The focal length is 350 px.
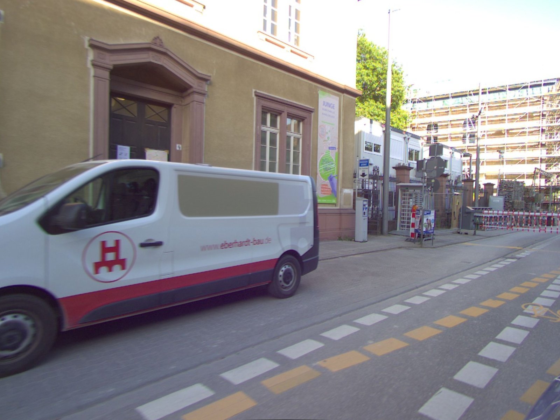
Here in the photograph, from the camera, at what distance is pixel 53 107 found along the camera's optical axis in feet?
23.7

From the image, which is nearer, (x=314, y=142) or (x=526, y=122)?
(x=314, y=142)

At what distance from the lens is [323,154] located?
42.5 feet

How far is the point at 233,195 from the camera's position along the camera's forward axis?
4670 mm

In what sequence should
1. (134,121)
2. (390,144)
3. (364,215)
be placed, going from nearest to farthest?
(134,121) → (364,215) → (390,144)

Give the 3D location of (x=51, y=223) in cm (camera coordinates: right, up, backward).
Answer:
(-204, -12, -315)

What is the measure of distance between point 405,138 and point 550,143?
130 feet

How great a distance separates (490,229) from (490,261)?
1317cm

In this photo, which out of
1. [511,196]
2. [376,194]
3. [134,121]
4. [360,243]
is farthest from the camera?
[511,196]

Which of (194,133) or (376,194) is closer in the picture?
(194,133)

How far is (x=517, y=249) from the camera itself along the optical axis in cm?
1199

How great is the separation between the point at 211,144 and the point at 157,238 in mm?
6214

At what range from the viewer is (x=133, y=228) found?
12.2 feet

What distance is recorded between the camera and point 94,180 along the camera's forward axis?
347cm

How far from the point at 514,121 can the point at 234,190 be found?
5582cm

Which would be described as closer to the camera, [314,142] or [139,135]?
[139,135]

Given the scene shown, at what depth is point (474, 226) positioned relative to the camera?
71.8 feet

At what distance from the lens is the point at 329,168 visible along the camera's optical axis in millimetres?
13183

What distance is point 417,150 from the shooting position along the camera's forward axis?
74.8 feet

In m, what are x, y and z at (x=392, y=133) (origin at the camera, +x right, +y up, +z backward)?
(6.38, 4.17, -19.53)

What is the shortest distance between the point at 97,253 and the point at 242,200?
6.39 feet

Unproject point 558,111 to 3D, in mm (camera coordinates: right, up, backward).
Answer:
(39005, 13209, -47747)

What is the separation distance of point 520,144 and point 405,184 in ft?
143
